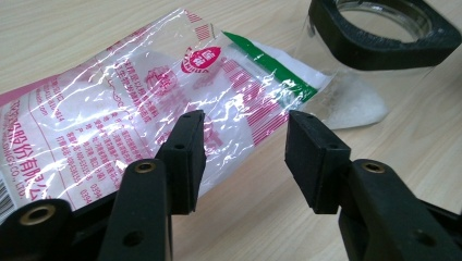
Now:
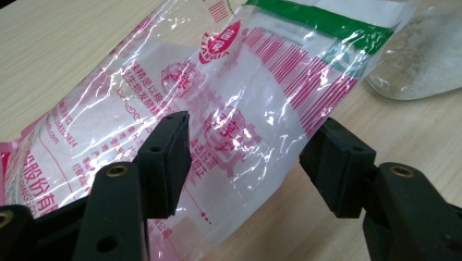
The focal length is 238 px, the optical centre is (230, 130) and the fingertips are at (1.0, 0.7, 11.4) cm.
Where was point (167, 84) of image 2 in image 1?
[151, 82]
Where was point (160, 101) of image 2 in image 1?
[143, 95]
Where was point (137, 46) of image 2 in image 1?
[131, 48]
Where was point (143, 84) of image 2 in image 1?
[131, 78]
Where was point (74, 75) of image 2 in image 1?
[48, 55]
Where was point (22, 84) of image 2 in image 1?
out of view
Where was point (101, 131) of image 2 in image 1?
[88, 111]
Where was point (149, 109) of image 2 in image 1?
[133, 100]
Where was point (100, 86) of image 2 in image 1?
[94, 74]
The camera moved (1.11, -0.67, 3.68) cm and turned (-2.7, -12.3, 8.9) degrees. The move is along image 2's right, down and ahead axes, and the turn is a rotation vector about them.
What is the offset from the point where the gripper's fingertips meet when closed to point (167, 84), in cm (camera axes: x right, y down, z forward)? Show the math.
Same point in image 1: (151, 82)
Lens distortion: small
Corrected for the turn = (151, 82) rotated by (2.7, 12.3, -8.9) degrees = (197, 81)
Parallax in x = 197 - 167 = 30 px
Pixels from centre = 197 - 230 = -33 px
Depth = (focal length * move right - pixels from centre * move ahead) / parallax = (238 * 1.11 - (-33) * 3.68) / 30 = (264.18 - (-121.44)) / 30 = 385.62 / 30 = 12.9 cm
Right of the camera = (x - centre x) * depth / focal length = (167 - 230) * 12.9 / 238 = -3.4 cm
Down from the camera = (y - centre y) * depth / focal length = (84 - 130) * 12.9 / 238 = -2.5 cm
Offset = (right, down, depth) - fingertips = (-3.4, -2.5, 12.9) - (1.0, 0.7, 11.4) = (-4.4, -3.2, 1.5) cm
Between the fingers? no
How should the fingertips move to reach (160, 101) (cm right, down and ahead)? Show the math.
Same point in image 1: (143, 95)
Lens distortion: small
Corrected for the turn = (143, 95) rotated by (2.7, 12.3, -8.9) degrees = (192, 95)
Parallax in x = 192 - 160 = 32 px
Pixels from centre = 192 - 230 = -38 px
Depth = (focal length * move right - pixels from centre * move ahead) / parallax = (238 * 1.11 - (-38) * 3.68) / 32 = (264.18 - (-139.84)) / 32 = 404.02 / 32 = 12.6 cm
Right of the camera = (x - centre x) * depth / focal length = (160 - 230) * 12.6 / 238 = -3.7 cm
Down from the camera = (y - centre y) * depth / focal length = (101 - 130) * 12.6 / 238 = -1.5 cm
Offset = (right, down, depth) - fingertips = (-3.7, -1.5, 12.6) - (1.0, 0.7, 11.4) = (-4.7, -2.2, 1.2) cm
Between the fingers? no
